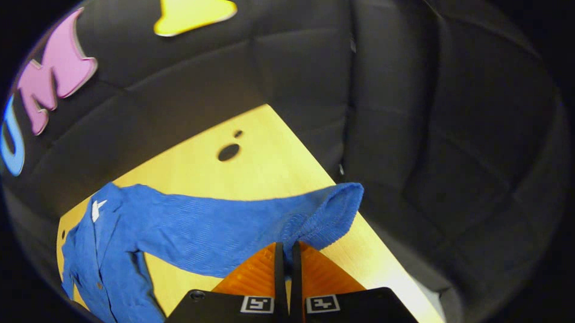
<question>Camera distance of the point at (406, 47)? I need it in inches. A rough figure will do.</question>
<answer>13 inches</answer>
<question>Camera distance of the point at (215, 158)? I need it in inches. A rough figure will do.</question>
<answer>15 inches</answer>
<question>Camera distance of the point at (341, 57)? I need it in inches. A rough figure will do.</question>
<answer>18 inches</answer>
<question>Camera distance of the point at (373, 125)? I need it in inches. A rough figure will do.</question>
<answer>22 inches</answer>
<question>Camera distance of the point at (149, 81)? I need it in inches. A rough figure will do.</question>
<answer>12 inches</answer>
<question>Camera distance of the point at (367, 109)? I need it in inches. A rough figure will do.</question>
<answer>21 inches</answer>
